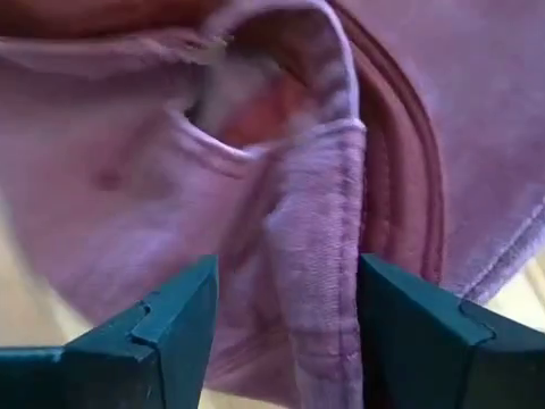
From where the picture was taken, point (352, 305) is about 9.6 cm away.
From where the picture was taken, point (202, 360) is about 8.6 cm away.
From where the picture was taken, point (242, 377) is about 12.2 cm away.
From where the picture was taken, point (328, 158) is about 10.9 cm away.
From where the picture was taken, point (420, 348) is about 7.5 cm away.
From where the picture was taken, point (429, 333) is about 7.1 cm away.
